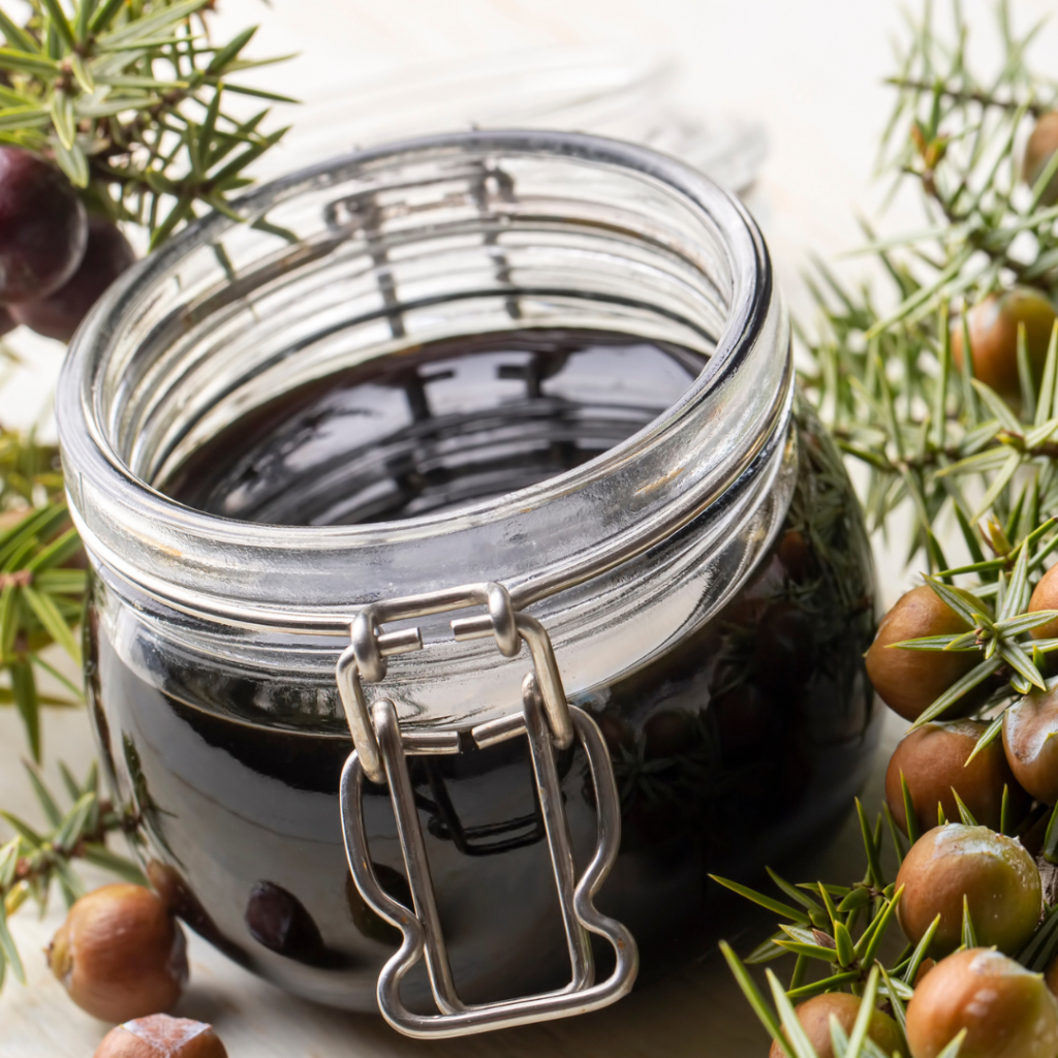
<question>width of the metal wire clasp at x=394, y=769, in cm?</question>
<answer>about 2.6 centimetres</answer>
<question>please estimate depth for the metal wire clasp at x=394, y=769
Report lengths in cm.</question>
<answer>about 19.8 centimetres</answer>
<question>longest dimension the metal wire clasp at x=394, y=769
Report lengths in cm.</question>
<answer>about 4.2 centimetres</answer>
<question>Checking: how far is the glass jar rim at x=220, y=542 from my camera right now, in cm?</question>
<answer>about 20.4 centimetres</answer>
